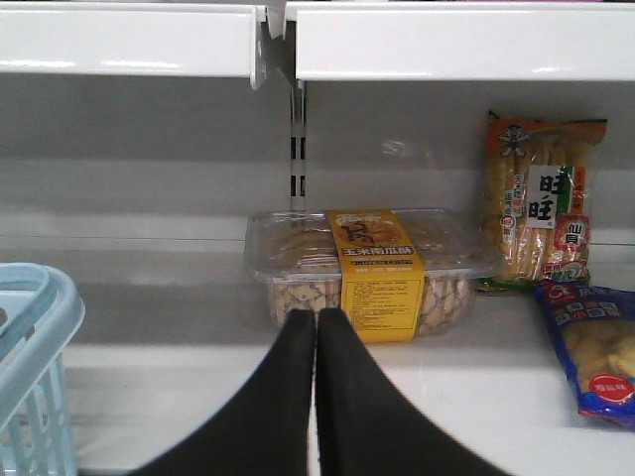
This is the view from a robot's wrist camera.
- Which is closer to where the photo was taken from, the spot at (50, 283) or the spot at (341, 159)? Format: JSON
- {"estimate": "spot at (50, 283)"}
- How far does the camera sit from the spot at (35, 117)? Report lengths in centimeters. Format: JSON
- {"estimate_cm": 60.0}
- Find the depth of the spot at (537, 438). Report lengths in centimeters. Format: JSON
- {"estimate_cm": 37.3}
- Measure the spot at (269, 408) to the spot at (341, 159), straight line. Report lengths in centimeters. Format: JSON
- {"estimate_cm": 54.5}
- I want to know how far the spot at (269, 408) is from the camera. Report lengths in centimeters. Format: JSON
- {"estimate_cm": 7.5}
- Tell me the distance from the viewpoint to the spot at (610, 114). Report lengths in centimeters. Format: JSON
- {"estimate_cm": 57.8}
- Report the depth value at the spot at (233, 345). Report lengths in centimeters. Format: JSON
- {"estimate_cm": 48.0}
